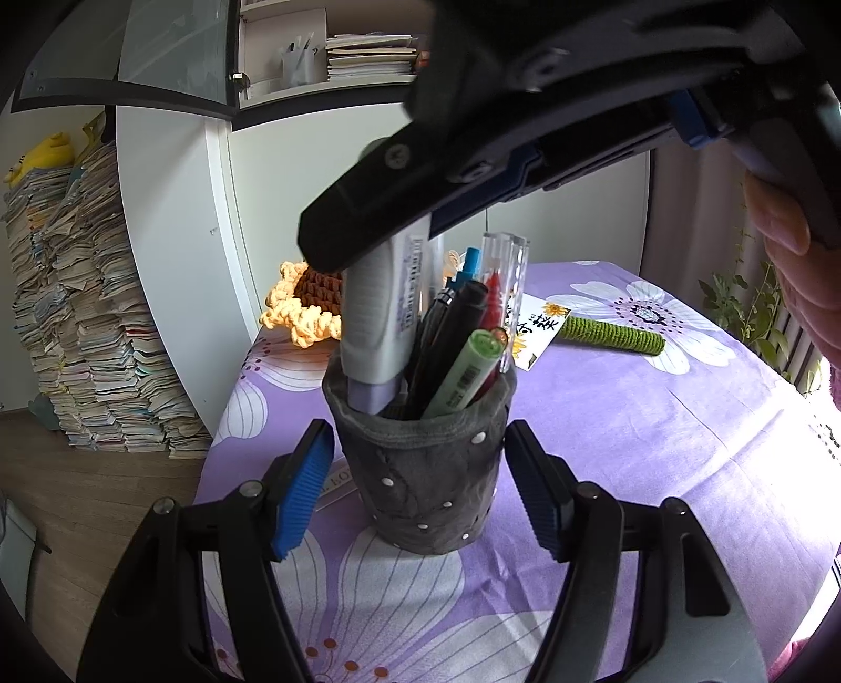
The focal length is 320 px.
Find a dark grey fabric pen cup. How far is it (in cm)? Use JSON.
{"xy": [421, 473], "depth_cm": 9.6}
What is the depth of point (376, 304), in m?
0.084
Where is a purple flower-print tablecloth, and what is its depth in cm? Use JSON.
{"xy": [657, 431], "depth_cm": 18.7}
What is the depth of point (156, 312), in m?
0.521
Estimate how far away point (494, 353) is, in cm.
8.2
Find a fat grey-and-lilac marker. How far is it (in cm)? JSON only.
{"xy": [379, 316], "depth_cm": 8.5}
